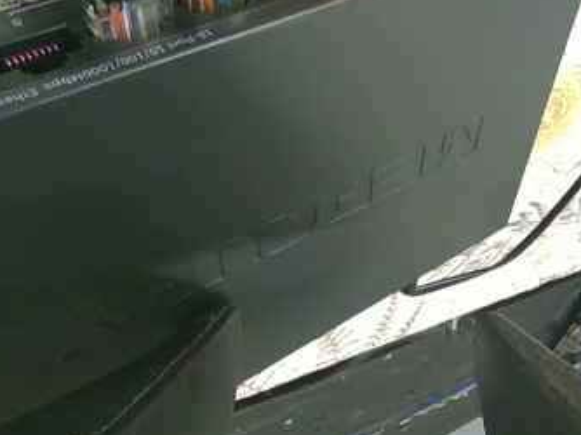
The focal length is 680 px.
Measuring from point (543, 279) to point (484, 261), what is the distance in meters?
0.08

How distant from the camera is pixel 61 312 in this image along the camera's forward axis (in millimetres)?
122

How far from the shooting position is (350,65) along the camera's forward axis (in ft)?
0.40

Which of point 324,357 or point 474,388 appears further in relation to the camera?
point 474,388

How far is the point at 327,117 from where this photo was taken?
4.99 inches

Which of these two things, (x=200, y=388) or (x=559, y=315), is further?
(x=559, y=315)

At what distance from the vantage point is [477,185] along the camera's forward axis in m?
0.18

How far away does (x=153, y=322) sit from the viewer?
5.43 inches

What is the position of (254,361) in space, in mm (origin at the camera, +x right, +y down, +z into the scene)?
(-9, 36, 171)

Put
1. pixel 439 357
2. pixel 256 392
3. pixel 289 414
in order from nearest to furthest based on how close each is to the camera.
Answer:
pixel 256 392, pixel 289 414, pixel 439 357

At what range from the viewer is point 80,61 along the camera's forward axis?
99mm

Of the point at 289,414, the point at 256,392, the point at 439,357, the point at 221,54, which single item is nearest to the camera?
the point at 221,54

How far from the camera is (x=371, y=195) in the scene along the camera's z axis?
0.15 m

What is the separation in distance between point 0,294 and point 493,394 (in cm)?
8.8

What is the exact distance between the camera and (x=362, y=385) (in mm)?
295

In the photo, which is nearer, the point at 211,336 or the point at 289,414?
the point at 211,336

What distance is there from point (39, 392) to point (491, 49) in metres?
0.11

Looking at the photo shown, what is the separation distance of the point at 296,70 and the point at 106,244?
0.04m

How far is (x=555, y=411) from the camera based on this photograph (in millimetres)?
86

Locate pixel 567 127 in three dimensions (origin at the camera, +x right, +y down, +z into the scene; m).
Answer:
(0.104, -0.034, 0.247)

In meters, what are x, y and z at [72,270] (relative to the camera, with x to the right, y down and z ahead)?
(-0.036, 0.009, 0.117)

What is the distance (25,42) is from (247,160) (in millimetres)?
39
